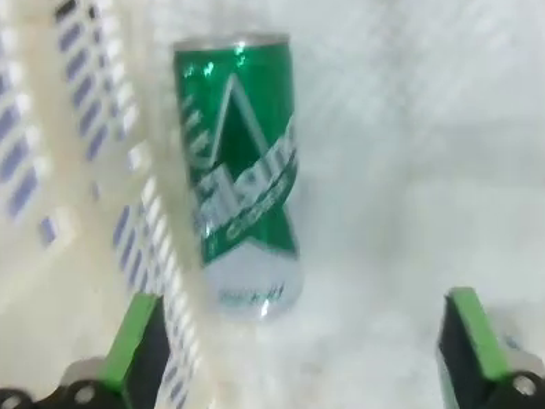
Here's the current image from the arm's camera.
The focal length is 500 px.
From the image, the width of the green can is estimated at 5 cm.
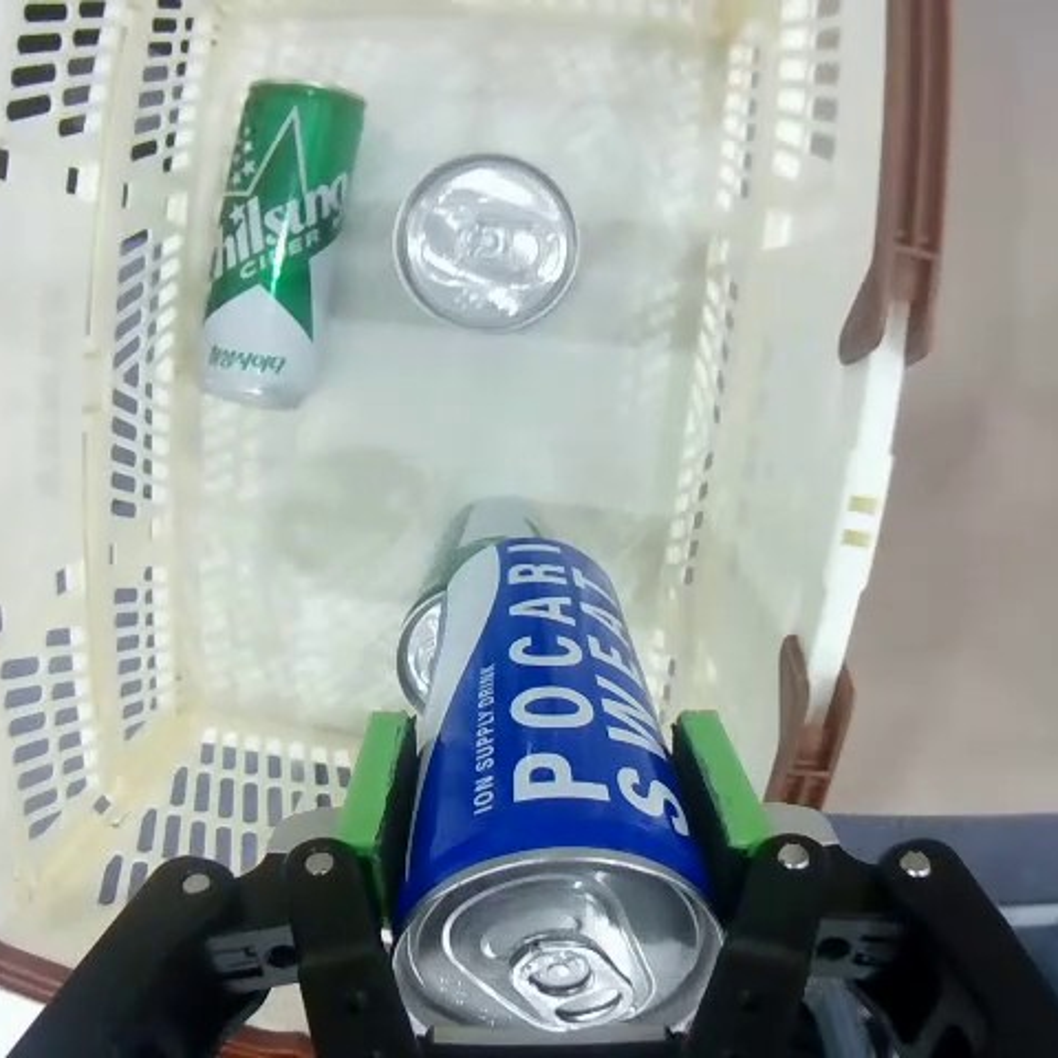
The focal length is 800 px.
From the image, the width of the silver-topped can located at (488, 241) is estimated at 5 cm.
